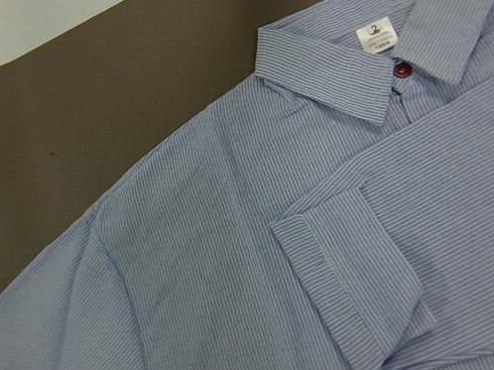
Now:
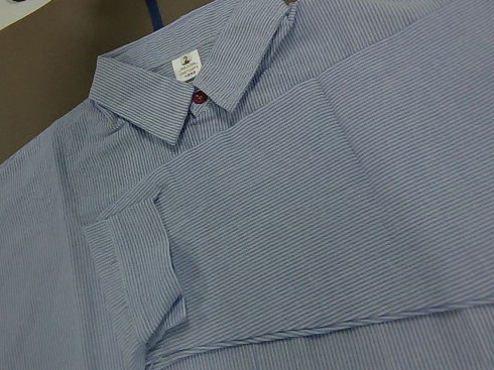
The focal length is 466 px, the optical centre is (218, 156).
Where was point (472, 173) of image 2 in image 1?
out of view
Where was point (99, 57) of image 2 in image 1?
[260, 29]
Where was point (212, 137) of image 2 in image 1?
[428, 116]
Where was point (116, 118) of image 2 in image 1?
[295, 97]
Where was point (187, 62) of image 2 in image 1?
[376, 31]
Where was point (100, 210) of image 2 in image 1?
[288, 203]
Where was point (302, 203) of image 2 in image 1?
out of view
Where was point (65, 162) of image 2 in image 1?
[232, 150]
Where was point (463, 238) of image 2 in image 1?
out of view
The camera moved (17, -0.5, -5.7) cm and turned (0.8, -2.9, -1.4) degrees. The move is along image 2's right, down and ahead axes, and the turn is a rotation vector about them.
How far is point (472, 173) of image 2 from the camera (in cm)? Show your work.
Same point in image 1: out of view, so can't triangulate
Depth by eye ≈ 30.5 cm
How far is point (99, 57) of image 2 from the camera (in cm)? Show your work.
Same point in image 1: (260, 29)
Lens distortion: small
Without the rotation = (260, 29) rotated by (-0.8, 2.9, 1.4) degrees = (287, 37)
Parallax in x = 287 - 99 = 188 px
Pixels from centre = 287 - 218 = 69 px
Depth = (focal length · move right - pixels from centre · move ahead) / parallax = (466 · 17 - 69 · (-5.7)) / 188 = (7922 - (-393.3)) / 188 = 8315.3 / 188 = 44.2 cm
